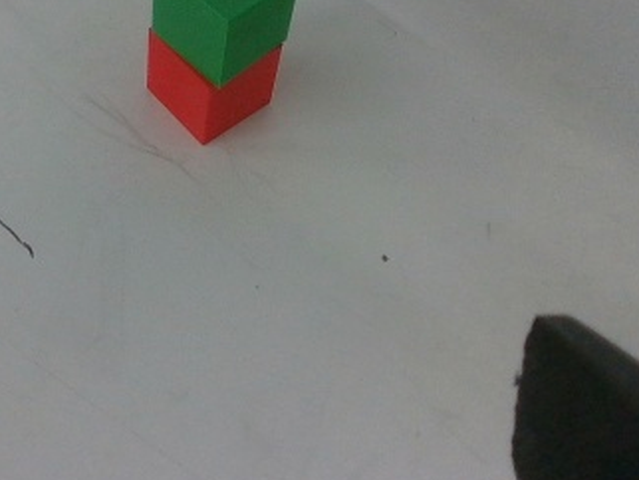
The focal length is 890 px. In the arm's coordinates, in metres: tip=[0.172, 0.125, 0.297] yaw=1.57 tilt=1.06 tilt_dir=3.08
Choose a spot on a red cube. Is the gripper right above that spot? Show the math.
Red cube: pixel (207, 106)
Going straight down, the gripper lands: below the image
Error right in the image ~ 0.018 m
Error up in the image ~ 0.256 m
Image right, in the arm's axes = (cos(yaw), sin(yaw)) = (cos(1.57), sin(1.57)) = (0.001, 1.000)
Image up, in the arm's axes = (-sin(yaw), cos(yaw)) = (-1.000, 0.001)
Move = error right * image right + error up * image up = 0.018 * (0.001, 1.000) + 0.256 * (-1.000, 0.001) = (-0.256, 0.018) m
New position = tip + move = (0.172, 0.125) + (-0.256, 0.018) = (-0.084, 0.143) m
Length of the move = sqrt((-0.256)**2 + 0.018**2) = 0.257 m
Lined up (within 0.02 m)? 0.257 >= 0.02, so no
